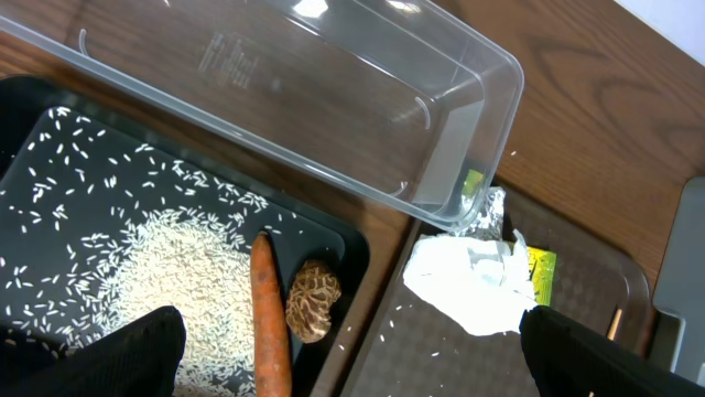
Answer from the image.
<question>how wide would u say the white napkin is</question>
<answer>0.106 m</answer>
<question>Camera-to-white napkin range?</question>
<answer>0.309 m</answer>
